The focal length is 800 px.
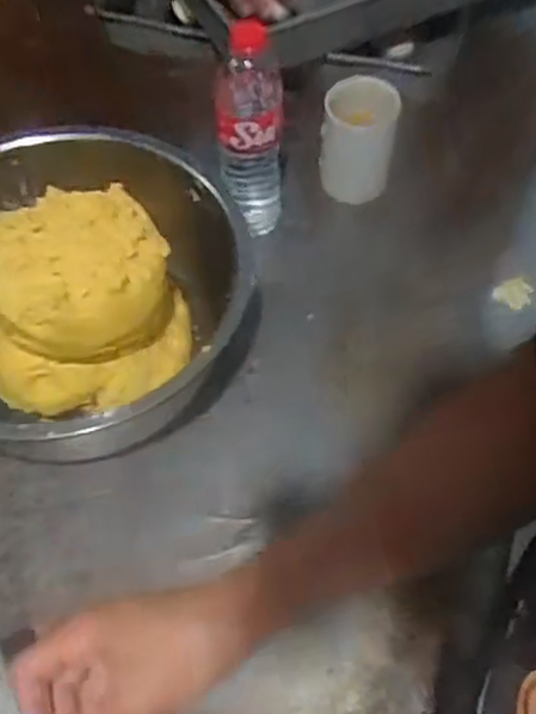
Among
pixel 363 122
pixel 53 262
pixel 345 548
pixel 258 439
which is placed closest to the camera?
pixel 345 548

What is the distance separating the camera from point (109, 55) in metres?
1.096

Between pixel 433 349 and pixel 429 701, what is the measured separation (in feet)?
1.162

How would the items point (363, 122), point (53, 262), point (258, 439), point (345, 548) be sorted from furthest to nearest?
1. point (363, 122)
2. point (258, 439)
3. point (53, 262)
4. point (345, 548)

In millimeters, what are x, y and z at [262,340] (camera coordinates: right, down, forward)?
(-6, -15, 824)

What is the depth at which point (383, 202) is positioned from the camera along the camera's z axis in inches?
38.08

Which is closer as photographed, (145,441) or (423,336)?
(145,441)

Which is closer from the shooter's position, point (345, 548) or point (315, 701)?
point (345, 548)

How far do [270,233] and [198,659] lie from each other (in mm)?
570

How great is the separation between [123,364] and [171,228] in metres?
0.194

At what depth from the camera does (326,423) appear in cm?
79.3

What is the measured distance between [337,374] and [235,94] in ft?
0.961

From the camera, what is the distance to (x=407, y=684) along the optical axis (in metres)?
0.634

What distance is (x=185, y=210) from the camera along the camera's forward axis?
0.845 metres

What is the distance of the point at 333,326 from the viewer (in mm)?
839

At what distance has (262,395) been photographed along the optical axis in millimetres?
797

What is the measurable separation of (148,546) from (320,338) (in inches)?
11.09

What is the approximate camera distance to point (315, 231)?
3.056 ft

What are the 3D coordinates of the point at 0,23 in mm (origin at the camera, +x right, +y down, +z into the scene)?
(-359, -444, 1110)

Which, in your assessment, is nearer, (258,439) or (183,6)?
(258,439)

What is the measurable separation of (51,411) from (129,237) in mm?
180

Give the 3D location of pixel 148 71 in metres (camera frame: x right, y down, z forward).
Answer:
(-0.160, -0.378, 1.104)

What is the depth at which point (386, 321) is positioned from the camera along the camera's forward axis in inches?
33.39
